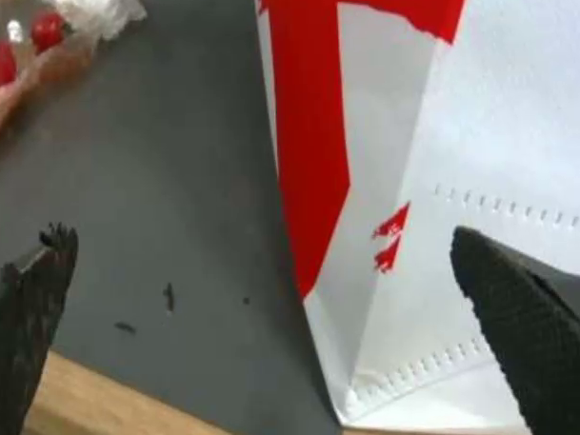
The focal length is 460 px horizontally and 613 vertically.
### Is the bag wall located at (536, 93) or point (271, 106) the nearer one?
bag wall located at (536, 93)

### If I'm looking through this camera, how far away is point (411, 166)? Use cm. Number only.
15.1

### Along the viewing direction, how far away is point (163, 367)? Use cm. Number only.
20.9

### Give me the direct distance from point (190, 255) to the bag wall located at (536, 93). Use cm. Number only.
17.3

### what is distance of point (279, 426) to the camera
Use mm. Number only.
201

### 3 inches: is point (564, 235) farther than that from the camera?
yes

